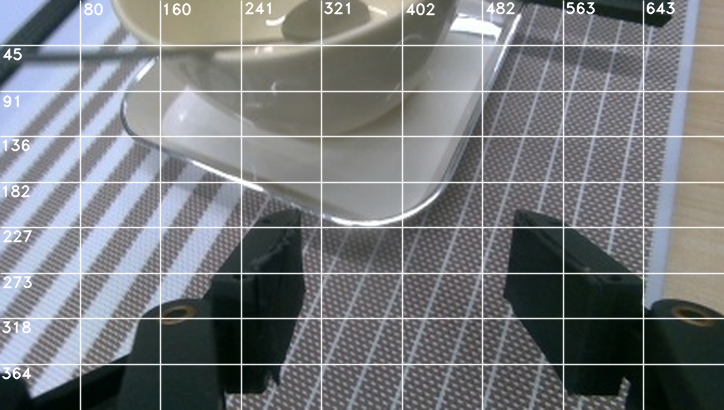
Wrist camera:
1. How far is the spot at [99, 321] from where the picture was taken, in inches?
Approximately 6.0 inches
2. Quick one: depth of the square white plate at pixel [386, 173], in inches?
Approximately 6.5 inches
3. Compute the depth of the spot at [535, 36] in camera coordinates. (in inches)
Approximately 7.4 inches
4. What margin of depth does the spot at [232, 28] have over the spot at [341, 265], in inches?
Approximately 1.1 inches
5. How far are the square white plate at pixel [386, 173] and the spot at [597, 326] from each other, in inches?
Approximately 4.2 inches
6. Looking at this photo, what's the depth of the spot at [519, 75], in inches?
Approximately 7.1 inches
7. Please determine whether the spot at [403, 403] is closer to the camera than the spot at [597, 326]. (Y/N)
N
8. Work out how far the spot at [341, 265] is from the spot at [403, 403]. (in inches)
Approximately 2.0 inches
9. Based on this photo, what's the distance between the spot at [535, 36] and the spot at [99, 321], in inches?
Approximately 8.9 inches
